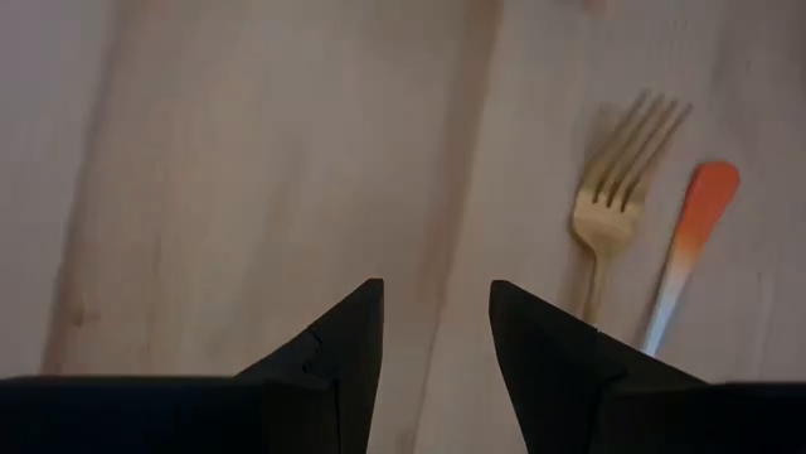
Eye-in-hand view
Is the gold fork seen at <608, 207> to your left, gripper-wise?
No

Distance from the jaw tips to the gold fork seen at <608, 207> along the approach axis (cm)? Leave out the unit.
6.0

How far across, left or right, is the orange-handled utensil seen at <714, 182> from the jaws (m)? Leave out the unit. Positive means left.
-0.117

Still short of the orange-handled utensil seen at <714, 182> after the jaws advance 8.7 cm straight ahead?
No

